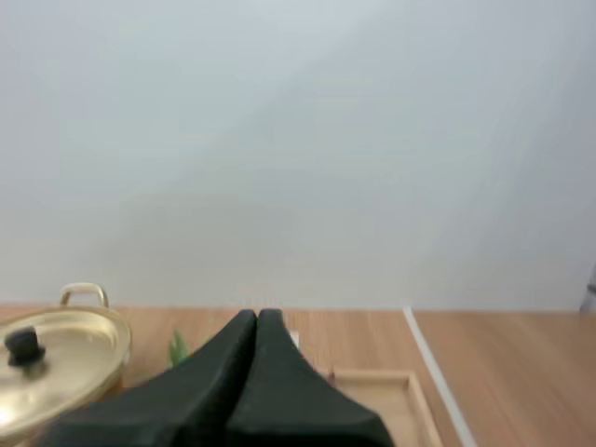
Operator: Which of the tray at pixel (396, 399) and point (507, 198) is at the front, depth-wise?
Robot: The nearer one is the tray at pixel (396, 399).
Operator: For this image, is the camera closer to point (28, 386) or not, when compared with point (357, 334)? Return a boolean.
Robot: true
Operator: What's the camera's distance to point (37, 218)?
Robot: I'd estimate 0.486 meters.
